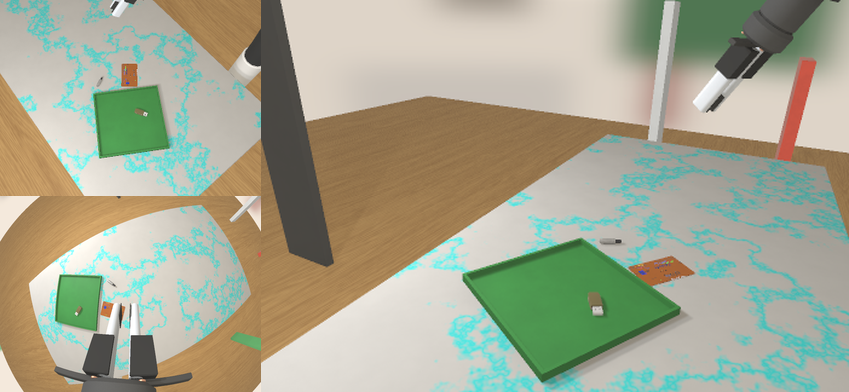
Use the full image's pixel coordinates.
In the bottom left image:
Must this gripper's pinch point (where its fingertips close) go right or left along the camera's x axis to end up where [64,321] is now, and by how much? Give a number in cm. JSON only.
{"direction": "left", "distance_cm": 28.0}

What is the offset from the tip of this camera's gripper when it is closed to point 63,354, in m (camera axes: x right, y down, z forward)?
(-0.314, 0.262, 0.236)

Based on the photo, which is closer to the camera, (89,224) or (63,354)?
(63,354)

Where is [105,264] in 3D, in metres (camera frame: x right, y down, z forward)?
(-0.097, -0.117, 0.415)

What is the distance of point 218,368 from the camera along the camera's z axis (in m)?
1.075

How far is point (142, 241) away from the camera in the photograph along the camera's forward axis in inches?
16.26

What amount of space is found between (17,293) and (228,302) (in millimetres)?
2972

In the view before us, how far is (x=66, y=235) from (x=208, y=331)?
203.8cm

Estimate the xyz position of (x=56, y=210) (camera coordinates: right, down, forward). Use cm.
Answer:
(-159.9, -182.1, 150.1)

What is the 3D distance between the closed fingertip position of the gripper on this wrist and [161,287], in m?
0.265

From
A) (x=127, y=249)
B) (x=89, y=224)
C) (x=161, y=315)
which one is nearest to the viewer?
(x=161, y=315)

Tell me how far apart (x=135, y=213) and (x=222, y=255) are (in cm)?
145.7

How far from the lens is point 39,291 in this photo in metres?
0.430

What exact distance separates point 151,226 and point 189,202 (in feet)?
6.384

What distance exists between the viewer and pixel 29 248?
1468 millimetres

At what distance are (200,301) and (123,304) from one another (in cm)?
30.6

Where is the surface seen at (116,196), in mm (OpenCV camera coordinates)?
(-258, -1727, 1408)

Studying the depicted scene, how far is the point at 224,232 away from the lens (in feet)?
4.057

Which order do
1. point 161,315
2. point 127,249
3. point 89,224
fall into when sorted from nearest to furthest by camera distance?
point 161,315, point 127,249, point 89,224

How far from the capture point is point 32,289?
0.436 metres

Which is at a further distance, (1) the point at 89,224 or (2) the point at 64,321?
(1) the point at 89,224

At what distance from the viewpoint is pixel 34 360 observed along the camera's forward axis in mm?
1278

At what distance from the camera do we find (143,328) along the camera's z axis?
387 millimetres

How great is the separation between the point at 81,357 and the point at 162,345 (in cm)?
34.6

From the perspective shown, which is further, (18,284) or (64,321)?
(18,284)

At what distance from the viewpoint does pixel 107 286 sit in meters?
0.407

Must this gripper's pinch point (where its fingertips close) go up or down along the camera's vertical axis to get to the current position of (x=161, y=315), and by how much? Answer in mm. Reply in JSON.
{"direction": "down", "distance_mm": 53}
